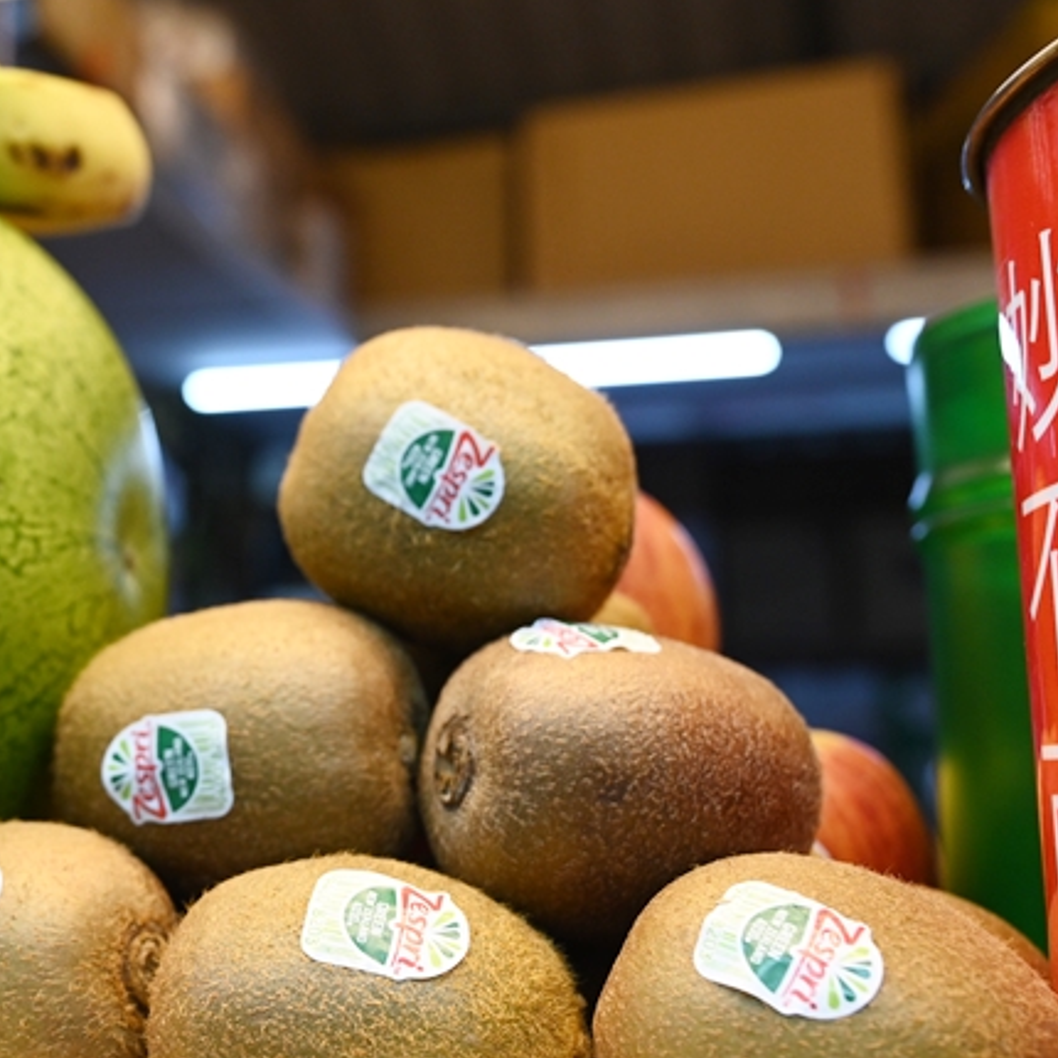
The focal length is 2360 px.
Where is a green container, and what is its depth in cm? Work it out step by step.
Pixel: (978, 618)
Opposite edges: (953, 313), (1017, 928)
Apparent size = √((1017 - 953)² + (928 - 313)²) = 618 px
Actual size ≈ 14.3 cm
Depth = focal length × actual size / apparent size = 2360 × 14.3 / 618 = 54.6 cm
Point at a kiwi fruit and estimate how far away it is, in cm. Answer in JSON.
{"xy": [367, 1034], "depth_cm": 41.5}
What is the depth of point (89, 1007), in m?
0.443
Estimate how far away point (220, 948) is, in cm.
42.8
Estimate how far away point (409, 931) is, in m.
0.427
